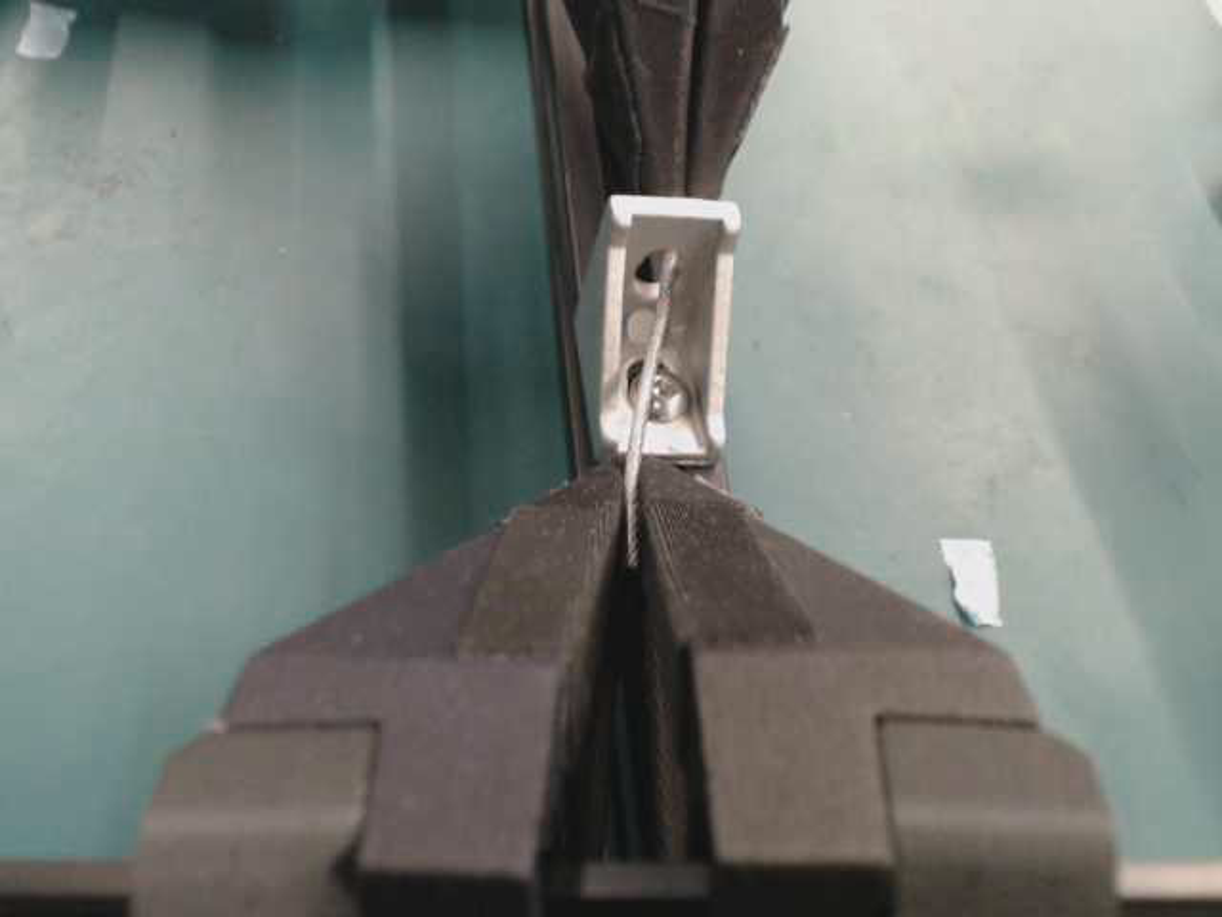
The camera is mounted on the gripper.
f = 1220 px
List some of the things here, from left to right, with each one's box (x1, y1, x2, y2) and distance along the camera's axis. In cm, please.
- white metal bracket: [577, 195, 741, 466], 17.3 cm
- metal screw: [628, 365, 689, 422], 17.9 cm

